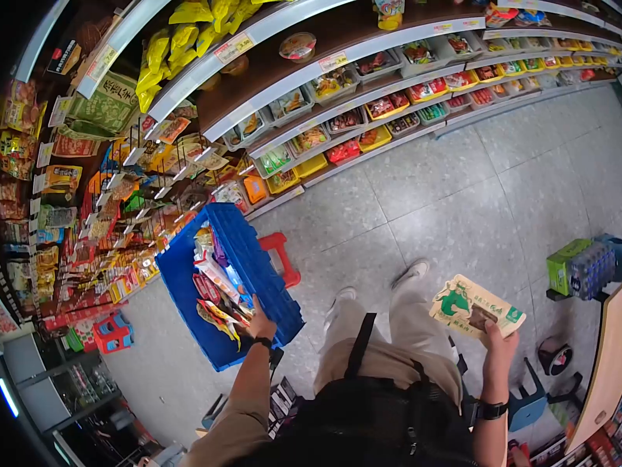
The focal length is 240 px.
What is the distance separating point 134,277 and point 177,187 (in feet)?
4.340

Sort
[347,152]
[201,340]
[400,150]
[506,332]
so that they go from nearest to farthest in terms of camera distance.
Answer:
[506,332], [201,340], [347,152], [400,150]

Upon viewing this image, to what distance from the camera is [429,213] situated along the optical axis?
132.4cm

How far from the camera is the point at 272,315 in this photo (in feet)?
2.750

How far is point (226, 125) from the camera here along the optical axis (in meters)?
0.585

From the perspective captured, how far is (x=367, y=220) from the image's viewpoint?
1.436 metres

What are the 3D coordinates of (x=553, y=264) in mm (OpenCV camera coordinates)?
(1625, 206, 982)

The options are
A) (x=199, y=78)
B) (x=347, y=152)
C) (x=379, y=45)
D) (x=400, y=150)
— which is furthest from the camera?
(x=400, y=150)

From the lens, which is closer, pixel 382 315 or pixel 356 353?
pixel 356 353

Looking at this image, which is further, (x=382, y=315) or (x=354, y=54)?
(x=382, y=315)

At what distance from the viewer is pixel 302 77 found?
51.2 cm

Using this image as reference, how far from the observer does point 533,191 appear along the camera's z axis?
3.508 feet

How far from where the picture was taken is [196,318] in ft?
2.999

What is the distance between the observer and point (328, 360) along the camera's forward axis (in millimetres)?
520

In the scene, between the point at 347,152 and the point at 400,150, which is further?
the point at 400,150

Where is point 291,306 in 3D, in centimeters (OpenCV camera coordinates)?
(-8.6, 30.0, 95.8)

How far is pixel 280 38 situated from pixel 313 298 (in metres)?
1.457

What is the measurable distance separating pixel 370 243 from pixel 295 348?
3.162ft

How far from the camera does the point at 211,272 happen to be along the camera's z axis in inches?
32.16

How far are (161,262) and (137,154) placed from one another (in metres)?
0.555

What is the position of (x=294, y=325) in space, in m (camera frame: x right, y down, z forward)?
(-0.069, 0.357, 0.894)

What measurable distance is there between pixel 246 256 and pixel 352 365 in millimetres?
575

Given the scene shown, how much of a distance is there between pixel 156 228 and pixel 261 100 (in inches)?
50.01
